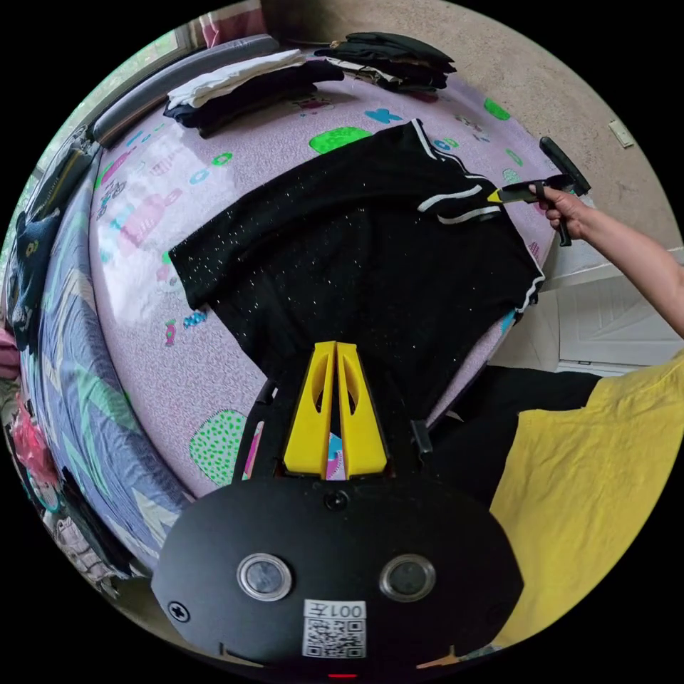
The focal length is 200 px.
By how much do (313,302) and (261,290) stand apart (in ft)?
0.261

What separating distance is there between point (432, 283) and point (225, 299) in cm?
32.3

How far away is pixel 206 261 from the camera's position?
0.253 meters

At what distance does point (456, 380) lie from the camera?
311 millimetres

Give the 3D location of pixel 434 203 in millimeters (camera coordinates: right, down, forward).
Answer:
(159, -256, 277)

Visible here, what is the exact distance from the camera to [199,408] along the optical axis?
26.1cm

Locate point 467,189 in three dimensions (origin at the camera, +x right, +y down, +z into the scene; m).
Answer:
(0.252, -0.326, 0.287)

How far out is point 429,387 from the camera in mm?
293

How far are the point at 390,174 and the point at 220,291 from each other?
0.357m

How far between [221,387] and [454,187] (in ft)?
1.838

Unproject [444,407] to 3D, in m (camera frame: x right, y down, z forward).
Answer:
(0.170, 0.099, 0.308)

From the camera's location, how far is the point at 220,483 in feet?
0.851

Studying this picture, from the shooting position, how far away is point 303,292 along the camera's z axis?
0.276 metres

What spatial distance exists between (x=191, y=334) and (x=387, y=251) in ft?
1.104

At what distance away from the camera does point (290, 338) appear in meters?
0.270

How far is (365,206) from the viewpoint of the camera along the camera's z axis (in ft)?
0.919

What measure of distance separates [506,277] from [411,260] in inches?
8.41

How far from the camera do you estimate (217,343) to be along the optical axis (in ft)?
0.871
